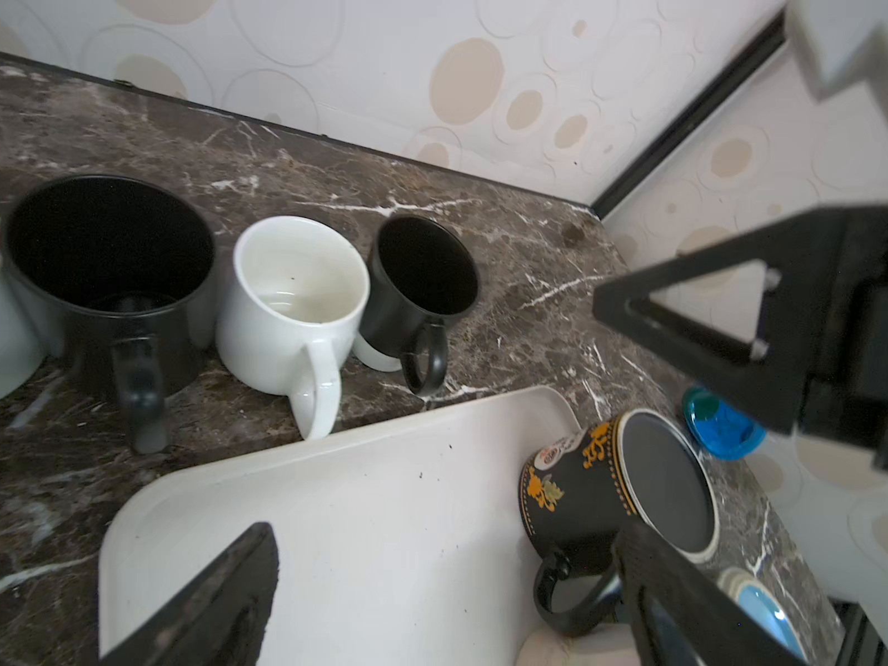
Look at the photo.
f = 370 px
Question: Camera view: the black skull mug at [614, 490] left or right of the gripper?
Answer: For the black skull mug at [614, 490], it's right.

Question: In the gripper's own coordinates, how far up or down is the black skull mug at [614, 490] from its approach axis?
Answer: Shift 11.3 cm down.

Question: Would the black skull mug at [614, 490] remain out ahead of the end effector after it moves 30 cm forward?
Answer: no

